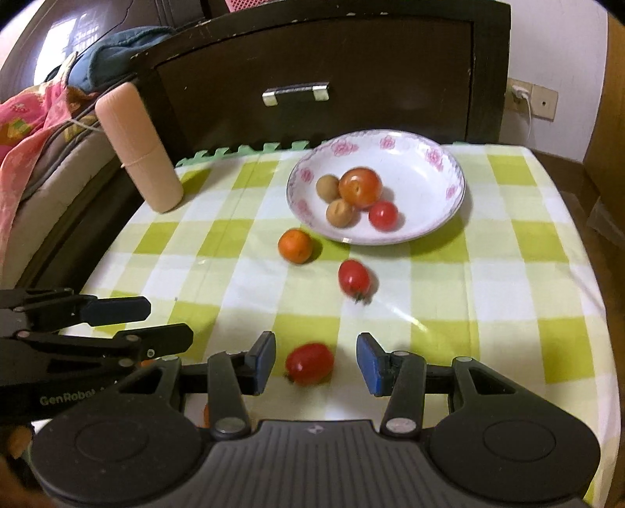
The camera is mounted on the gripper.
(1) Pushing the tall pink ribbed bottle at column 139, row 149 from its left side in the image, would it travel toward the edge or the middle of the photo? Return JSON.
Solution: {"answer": "the middle"}
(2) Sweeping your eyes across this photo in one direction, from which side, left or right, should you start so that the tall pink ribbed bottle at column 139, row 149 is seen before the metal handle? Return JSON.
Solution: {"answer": "left"}
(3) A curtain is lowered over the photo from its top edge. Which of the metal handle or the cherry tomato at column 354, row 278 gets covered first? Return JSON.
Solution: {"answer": "the metal handle"}
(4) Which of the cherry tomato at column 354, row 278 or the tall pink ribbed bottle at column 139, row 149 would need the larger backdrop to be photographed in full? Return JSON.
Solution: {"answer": "the tall pink ribbed bottle"}
